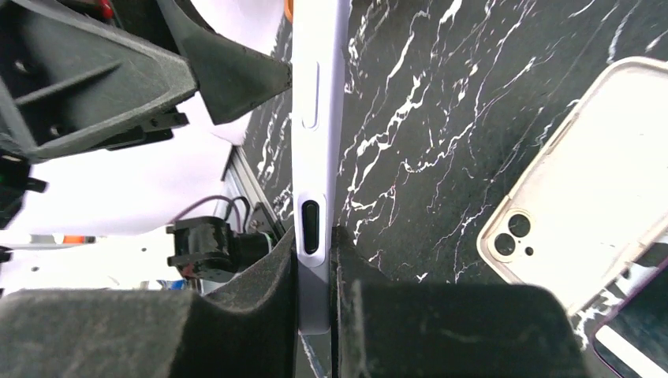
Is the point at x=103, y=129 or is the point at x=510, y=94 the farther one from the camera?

the point at x=510, y=94

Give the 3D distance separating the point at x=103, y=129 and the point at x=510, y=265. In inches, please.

10.0 inches

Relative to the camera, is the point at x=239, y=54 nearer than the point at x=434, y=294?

no

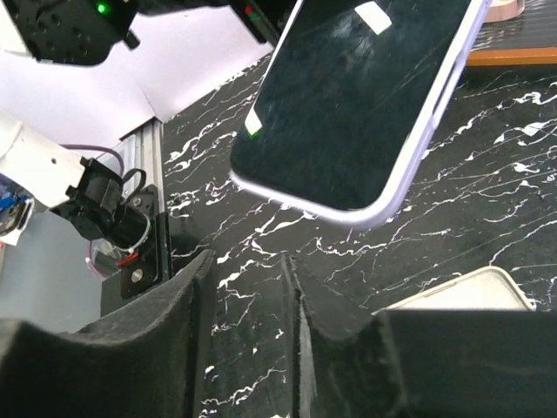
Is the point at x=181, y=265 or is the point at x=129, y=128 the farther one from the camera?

the point at x=129, y=128

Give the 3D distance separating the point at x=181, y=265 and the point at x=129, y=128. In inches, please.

15.4 inches

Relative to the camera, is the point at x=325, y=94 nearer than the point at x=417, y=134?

no

